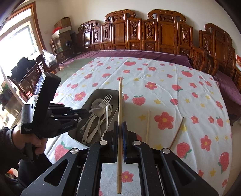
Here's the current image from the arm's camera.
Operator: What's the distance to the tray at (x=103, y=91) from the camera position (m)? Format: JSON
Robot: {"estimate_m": 0.350}
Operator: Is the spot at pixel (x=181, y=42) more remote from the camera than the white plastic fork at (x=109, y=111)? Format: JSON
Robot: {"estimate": true}
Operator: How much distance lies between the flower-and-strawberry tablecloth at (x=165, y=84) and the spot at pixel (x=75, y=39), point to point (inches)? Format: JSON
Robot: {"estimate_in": 82.4}
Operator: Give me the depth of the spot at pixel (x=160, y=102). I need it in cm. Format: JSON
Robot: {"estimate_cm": 32.9}
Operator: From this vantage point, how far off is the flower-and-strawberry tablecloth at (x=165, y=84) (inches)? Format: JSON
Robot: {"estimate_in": 15.5}
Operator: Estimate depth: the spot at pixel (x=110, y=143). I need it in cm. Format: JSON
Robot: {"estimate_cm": 8.2}
